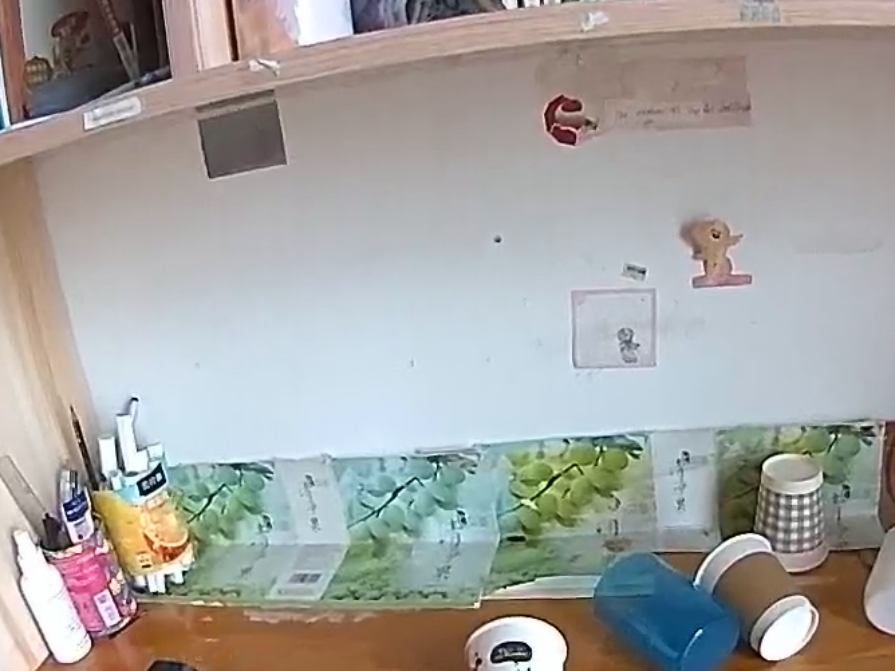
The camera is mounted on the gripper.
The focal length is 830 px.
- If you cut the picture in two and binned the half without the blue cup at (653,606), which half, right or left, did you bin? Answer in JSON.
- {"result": "left"}
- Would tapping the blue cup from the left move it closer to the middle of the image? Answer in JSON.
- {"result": "no"}
